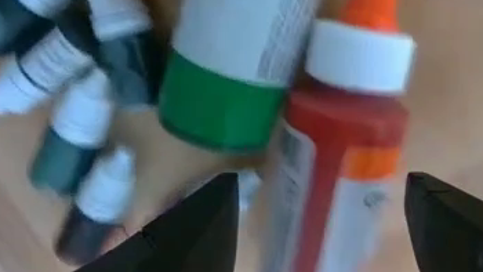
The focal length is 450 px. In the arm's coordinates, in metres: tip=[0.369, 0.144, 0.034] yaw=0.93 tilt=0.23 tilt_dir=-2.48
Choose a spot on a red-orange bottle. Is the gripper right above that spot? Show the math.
Red-orange bottle: at (331, 178)
Going straight down, the gripper lands at: (335, 181)
Error right in the picture: about -0.002 m
Error up in the picture: about 0.001 m
Picture right, in the arm's axes = (cos(yaw), sin(yaw)) = (cos(0.93), sin(0.93)) = (0.598, 0.802)
Picture up, in the arm's axes = (-sin(yaw), cos(yaw)) = (-0.802, 0.598)
Move = error right * picture right + error up * picture up = -0.002 * (0.598, 0.802) + 0.001 * (-0.802, 0.598) = (-0.002, -0.001) m
Goal = tip + move = (0.369, 0.144) + (-0.002, -0.001) = (0.367, 0.143) m
Length of the move = sqrt((-0.002)^2 + (-0.001)^2) = 0.002 m
Lined up (within 0.02 m)? 0.002 < 0.02, so yes
